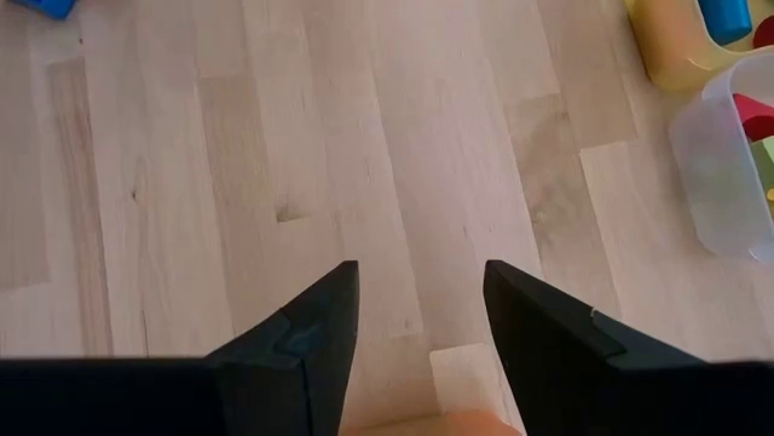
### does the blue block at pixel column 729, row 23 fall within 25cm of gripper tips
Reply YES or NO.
NO

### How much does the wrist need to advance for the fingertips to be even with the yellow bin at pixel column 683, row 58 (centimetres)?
18.5cm

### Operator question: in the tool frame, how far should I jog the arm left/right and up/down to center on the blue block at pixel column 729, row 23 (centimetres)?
right by 23.0cm / up by 8.8cm

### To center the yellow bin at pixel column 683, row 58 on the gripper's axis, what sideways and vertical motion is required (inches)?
right by 7.3in / up by 2.5in

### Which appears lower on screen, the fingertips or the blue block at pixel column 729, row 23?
the fingertips

